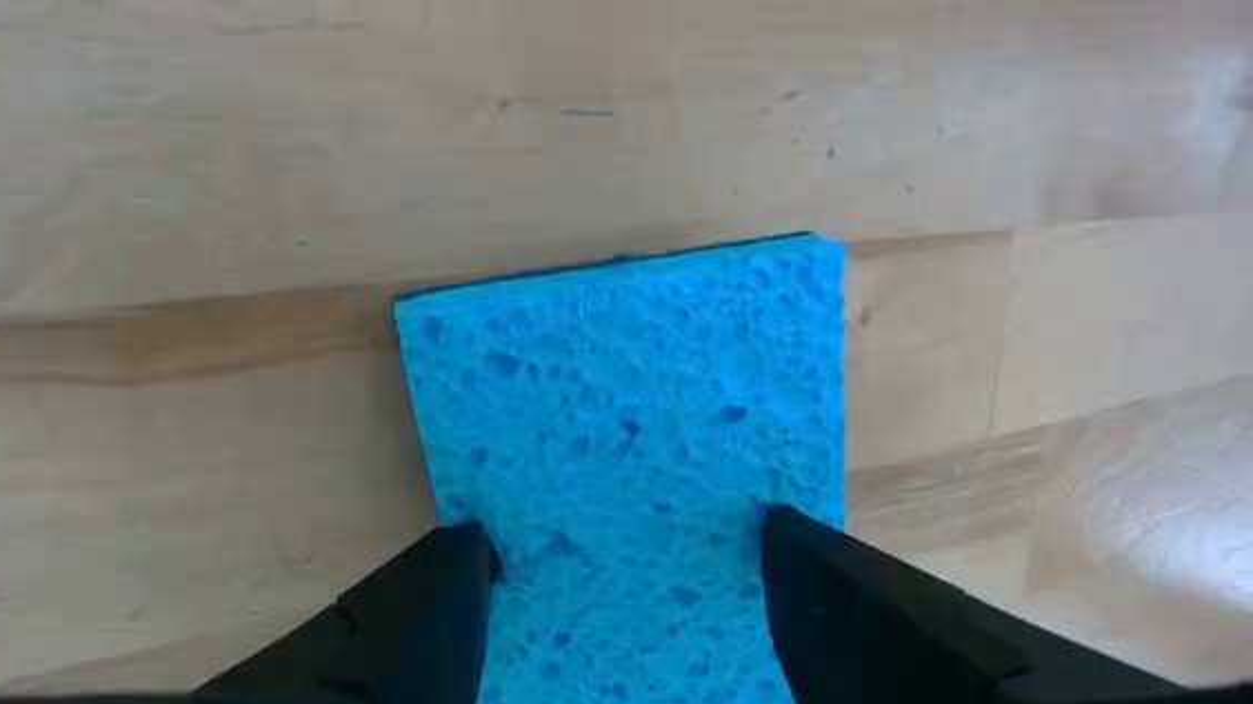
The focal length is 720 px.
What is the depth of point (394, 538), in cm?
11.4
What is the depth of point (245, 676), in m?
0.061
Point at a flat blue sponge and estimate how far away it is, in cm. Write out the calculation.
Pixel: (632, 423)
Edge pixels: (438, 517), (845, 517)
Size in the image = 845 − 438 = 407 px
Actual size ≈ 6.2 cm
Depth = focal length × actual size / size in the image = 720 × 6.2 / 407 = 11.0 cm
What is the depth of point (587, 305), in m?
0.095
